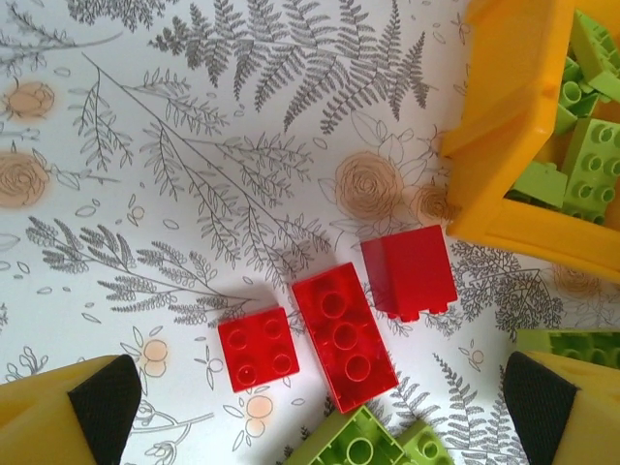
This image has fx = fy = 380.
Estimate the distance between the camera and the surface at (164, 130). Report lengths in centimetres. No need to be exact.
Approximately 19cm.

What is the distance between the camera and the surface at (387, 97)? Report lengths in centimetres. No need to be exact.
Approximately 22cm.

Work out how much farther the surface at (359, 406) lies from the camera than the surface at (47, 387) does. Report lengths in centimetres. No need to be exact.
Approximately 10cm.

Who's farther from the camera here, the surface at (284, 342) or the surface at (474, 371)?
The surface at (474, 371).

What is the true 3D distance from the surface at (47, 387) to the surface at (164, 130)? Report lengths in centimetres. No need to be exact.
Approximately 15cm.

